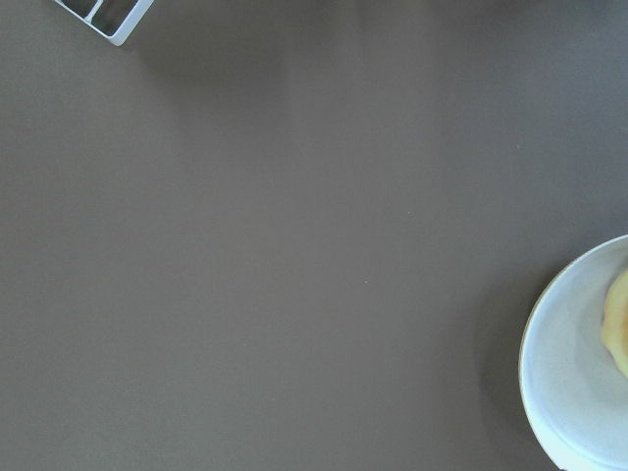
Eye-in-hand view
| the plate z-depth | 34.3 cm |
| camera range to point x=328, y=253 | 35.2 cm |
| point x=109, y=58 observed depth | 35.7 cm |
